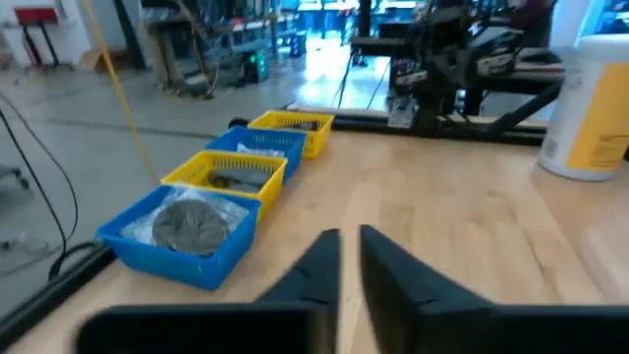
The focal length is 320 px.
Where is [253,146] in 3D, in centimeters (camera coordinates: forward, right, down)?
(60.3, -12.1, -6.7)

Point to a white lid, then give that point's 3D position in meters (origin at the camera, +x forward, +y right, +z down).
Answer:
(605, 44), at (0.438, 0.401, -0.189)

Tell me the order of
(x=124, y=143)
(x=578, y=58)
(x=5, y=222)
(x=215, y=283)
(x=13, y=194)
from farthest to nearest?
1. (x=124, y=143)
2. (x=13, y=194)
3. (x=5, y=222)
4. (x=578, y=58)
5. (x=215, y=283)

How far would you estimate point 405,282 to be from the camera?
67 millimetres

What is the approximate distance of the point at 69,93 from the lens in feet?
13.766

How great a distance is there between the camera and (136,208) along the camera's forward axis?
38.8 cm

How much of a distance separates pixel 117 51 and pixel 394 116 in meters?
5.397

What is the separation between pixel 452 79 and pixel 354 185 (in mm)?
218

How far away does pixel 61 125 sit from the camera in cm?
319.4

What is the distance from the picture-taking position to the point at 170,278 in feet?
1.158

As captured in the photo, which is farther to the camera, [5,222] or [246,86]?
[246,86]

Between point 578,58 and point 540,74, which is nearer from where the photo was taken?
point 578,58

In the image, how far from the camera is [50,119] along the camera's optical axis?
132.42 inches

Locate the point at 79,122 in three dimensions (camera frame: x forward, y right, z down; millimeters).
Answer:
(3276, -2474, -611)

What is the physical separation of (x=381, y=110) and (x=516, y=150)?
32.1 cm

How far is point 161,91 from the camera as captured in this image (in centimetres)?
421.8

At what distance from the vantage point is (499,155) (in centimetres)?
59.3

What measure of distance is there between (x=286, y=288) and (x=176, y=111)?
3808 millimetres
